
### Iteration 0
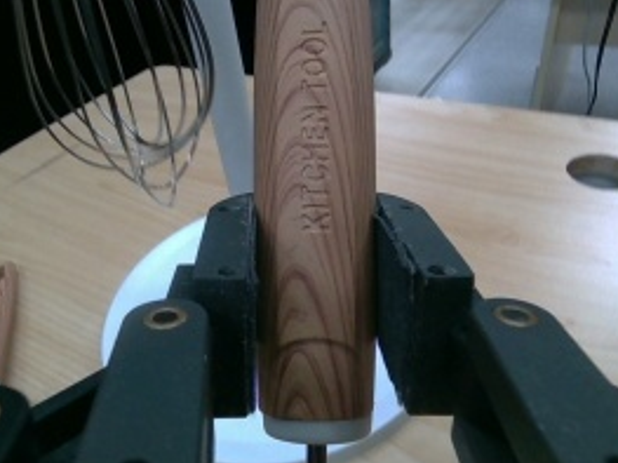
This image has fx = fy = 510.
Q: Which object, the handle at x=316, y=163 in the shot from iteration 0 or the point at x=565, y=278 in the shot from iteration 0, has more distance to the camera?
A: My answer is the point at x=565, y=278 in the shot from iteration 0.
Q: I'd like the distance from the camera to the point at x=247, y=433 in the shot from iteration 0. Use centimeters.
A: Approximately 24.7 centimeters.

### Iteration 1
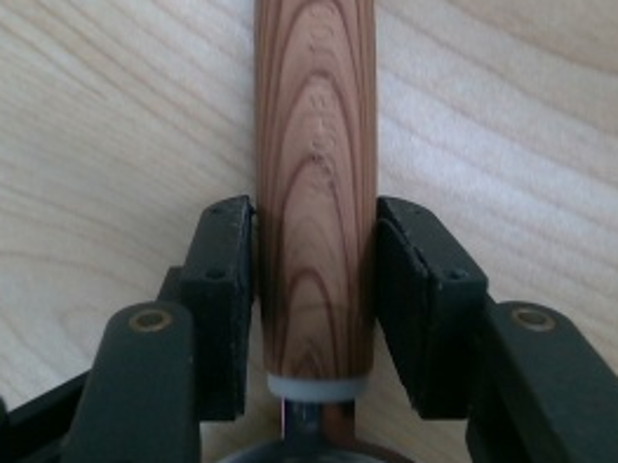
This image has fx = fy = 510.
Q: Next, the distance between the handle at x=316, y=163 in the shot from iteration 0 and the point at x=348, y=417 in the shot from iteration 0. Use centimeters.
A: Just about 4.5 centimeters.
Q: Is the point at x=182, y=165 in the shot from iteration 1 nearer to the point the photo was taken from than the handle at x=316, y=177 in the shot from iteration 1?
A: No.
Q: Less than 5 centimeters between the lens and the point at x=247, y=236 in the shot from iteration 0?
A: No.
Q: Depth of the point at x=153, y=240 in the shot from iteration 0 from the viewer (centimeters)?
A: Maybe 38.5 centimeters.
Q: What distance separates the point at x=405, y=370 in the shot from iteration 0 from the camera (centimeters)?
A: The point at x=405, y=370 in the shot from iteration 0 sits about 8.1 centimeters away.
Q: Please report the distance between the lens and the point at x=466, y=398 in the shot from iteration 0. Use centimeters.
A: Approximately 7.7 centimeters.
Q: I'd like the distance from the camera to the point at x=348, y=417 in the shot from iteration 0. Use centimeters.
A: Roughly 9.0 centimeters.
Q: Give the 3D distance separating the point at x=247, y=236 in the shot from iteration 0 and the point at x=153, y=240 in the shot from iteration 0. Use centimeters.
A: They're about 31.7 centimeters apart.
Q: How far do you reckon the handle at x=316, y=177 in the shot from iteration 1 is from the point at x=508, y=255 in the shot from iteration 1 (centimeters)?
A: Around 5.3 centimeters, point to point.
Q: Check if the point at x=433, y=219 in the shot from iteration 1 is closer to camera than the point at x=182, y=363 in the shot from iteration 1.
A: No.
